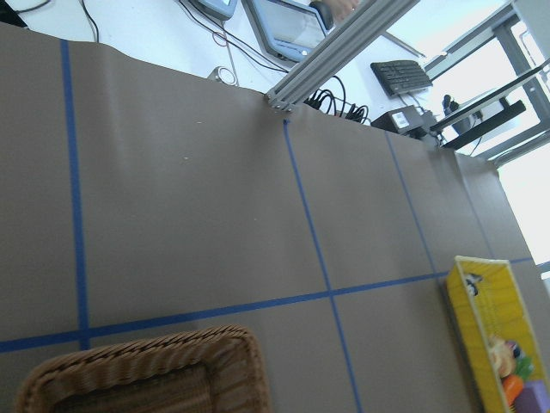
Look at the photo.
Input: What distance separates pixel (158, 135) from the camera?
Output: 0.580 meters
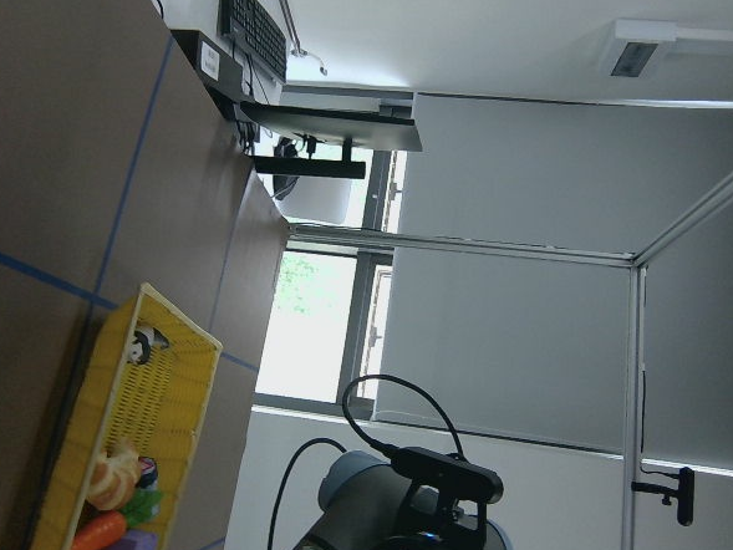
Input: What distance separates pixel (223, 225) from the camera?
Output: 1.097 meters
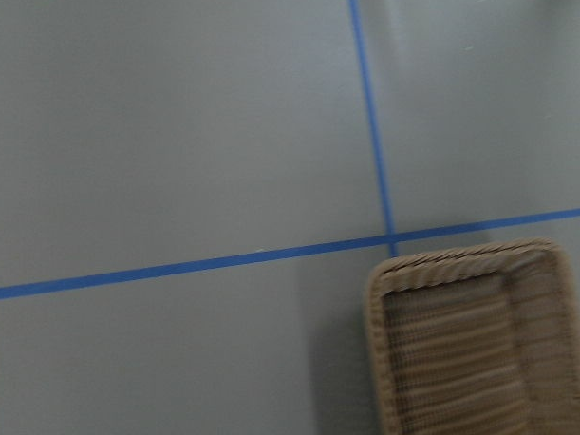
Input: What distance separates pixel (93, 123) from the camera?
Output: 0.428 meters
